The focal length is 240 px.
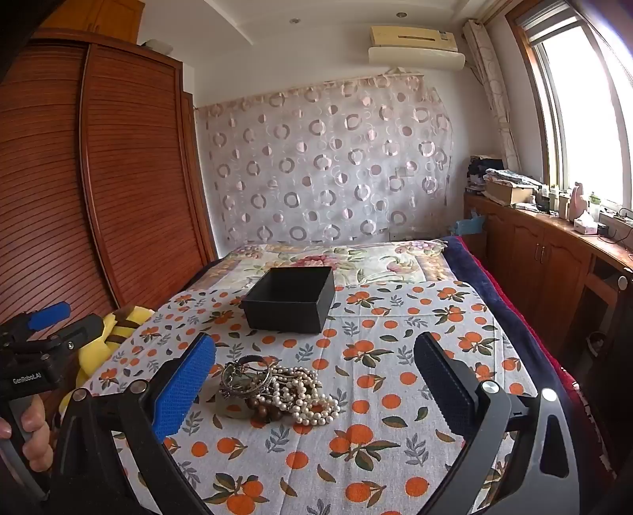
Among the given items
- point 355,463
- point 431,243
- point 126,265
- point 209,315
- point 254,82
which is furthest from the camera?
point 254,82

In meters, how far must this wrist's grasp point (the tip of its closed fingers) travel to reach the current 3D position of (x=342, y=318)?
0.272

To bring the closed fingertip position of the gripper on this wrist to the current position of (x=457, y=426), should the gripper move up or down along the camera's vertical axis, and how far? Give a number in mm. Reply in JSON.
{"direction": "down", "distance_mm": 17}

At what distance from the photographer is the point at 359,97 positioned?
1708mm

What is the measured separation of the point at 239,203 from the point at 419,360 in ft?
7.799

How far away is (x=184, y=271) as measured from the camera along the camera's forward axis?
123.7cm

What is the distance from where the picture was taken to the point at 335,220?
218.9cm

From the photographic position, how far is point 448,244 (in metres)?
1.275

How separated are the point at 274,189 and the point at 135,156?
1.420 m

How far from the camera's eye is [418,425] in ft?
0.636

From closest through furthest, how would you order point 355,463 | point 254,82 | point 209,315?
point 355,463
point 209,315
point 254,82

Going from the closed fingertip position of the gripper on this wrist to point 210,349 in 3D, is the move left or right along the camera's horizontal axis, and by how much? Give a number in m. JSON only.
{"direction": "left", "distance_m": 0.051}

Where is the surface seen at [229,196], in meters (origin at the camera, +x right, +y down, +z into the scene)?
(-0.847, -0.694, 2.224)

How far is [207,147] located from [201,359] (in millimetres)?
2518

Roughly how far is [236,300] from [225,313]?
0.175ft

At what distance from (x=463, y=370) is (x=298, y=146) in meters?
2.198

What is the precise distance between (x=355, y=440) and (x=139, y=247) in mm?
1130

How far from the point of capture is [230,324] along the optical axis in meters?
0.413

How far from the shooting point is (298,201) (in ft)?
7.086

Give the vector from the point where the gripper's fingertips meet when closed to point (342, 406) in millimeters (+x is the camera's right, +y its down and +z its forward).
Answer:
(29, 116, 108)

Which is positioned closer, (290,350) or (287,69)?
(290,350)

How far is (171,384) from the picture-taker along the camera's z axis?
2.67 inches

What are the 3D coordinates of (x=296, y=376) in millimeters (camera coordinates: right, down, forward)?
(-22, 128, 265)

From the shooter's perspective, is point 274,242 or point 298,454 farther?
point 274,242

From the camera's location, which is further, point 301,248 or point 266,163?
point 266,163

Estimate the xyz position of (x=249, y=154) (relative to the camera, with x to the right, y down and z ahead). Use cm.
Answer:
(-61.8, -105.0, 203.9)

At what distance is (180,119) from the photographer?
108.8 cm
